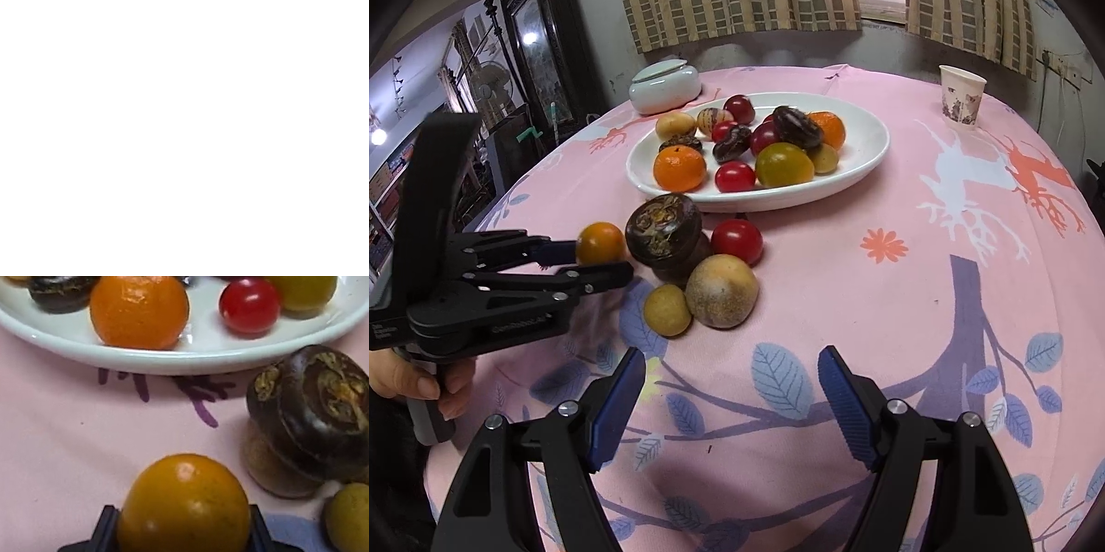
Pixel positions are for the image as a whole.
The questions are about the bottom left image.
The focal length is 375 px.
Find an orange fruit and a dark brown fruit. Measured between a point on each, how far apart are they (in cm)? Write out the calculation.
Orange fruit: at (184, 518), depth ≈ 9.3 cm
Dark brown fruit: at (317, 411), depth ≈ 10.3 cm
Difference in the image plane ≈ 4.8 cm
Depth difference = 10.3 - 9.3 = 1.0 cm
Total distance = √(difference in the image plane² + depth difference²) = √(4.8² + 1.0²) = 4.9 cm
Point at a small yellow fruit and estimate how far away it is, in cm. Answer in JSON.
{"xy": [357, 520], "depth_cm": 11.9}
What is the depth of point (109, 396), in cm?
16.9
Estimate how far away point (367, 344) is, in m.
0.20
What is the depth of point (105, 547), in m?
0.10
